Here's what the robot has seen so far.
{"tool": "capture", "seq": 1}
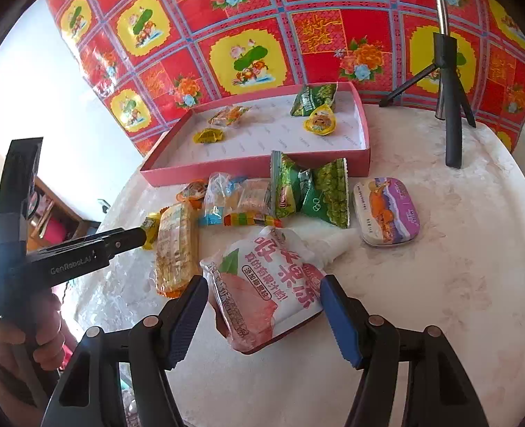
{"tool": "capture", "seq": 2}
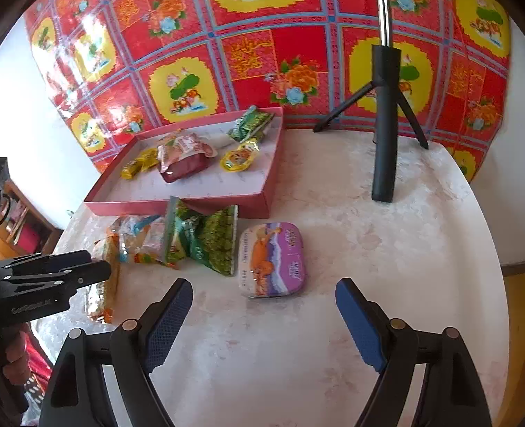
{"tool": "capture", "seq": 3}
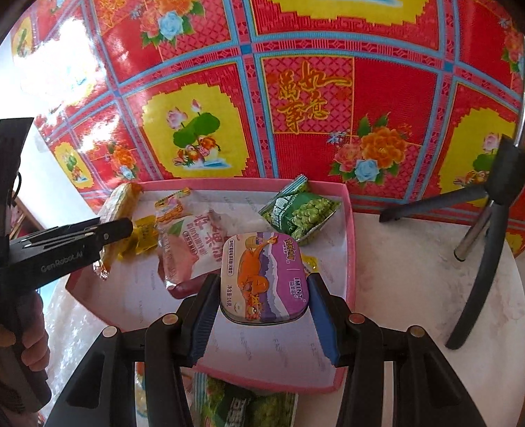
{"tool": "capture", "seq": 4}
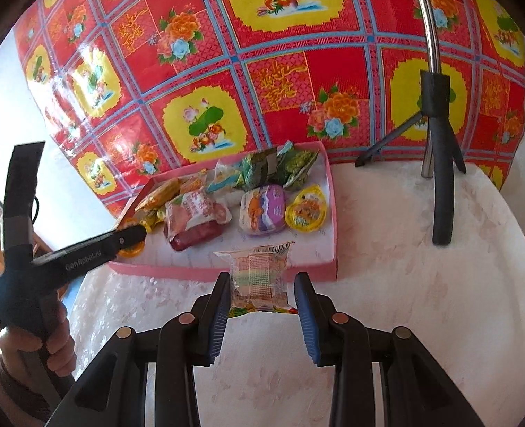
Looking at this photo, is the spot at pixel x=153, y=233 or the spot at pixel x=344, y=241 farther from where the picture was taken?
I think the spot at pixel x=153, y=233.
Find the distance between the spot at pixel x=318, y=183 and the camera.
Close to 23.6 cm.
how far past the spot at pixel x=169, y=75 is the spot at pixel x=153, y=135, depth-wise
The spot at pixel x=153, y=135 is farther by 7.0 cm.
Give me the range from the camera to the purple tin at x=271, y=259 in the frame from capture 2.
Around 14.7 cm.
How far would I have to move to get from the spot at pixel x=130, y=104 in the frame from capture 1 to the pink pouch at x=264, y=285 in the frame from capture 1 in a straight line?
It's about 46.6 cm.
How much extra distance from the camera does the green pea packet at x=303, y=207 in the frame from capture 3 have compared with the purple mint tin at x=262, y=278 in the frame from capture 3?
Roughly 6.8 cm.
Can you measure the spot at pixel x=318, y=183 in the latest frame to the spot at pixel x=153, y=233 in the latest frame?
My estimate is 22.5 cm.
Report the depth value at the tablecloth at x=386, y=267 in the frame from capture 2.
The camera is 14.1 cm from the tablecloth at x=386, y=267 in the frame from capture 2.
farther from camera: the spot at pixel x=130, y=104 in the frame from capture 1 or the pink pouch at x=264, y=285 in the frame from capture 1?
My answer is the spot at pixel x=130, y=104 in the frame from capture 1.
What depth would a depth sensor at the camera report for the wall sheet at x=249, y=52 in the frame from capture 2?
Close to 21.2 cm.
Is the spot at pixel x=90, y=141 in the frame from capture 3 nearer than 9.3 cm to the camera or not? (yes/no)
No
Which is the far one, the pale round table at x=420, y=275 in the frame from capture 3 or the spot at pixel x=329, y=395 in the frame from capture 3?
I think the pale round table at x=420, y=275 in the frame from capture 3.
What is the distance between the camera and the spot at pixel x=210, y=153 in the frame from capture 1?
Looks like 27.6 cm.
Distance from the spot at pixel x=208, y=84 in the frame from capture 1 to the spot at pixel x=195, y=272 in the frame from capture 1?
roughly 30.4 cm
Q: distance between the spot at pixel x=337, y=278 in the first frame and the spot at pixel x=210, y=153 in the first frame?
It's about 22.5 cm.
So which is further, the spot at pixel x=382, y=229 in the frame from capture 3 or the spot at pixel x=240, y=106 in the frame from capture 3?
The spot at pixel x=382, y=229 in the frame from capture 3.
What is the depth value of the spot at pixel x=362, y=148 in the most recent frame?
I'd say 24.3 cm.
